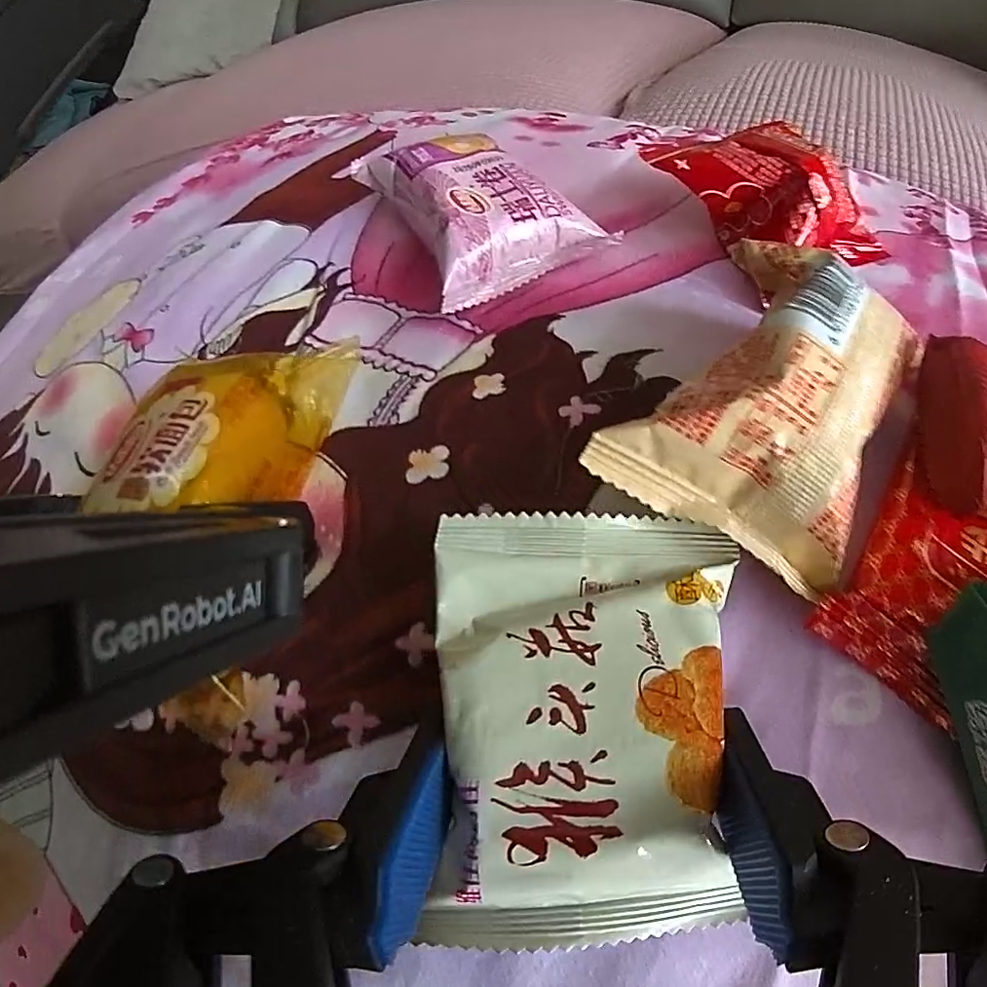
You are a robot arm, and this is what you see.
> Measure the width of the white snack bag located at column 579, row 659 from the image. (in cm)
4.9 centimetres.
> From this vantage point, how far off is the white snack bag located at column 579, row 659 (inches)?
4.2 inches.
